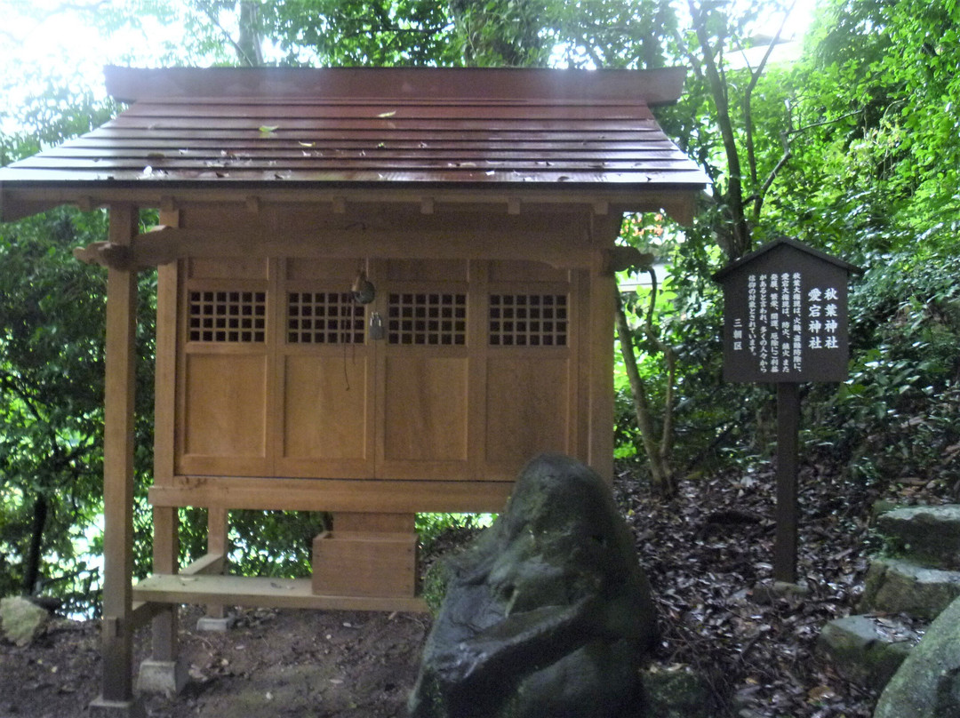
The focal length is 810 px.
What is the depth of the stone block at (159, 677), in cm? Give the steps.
Edges: (137, 677), (188, 677)
Physical size ~ 35.5 cm
Size in the image = 188 - 137 = 51 px
Distance = focal length * physical size / size in the image = 810 * 35.5 / 51 = 563.8 cm
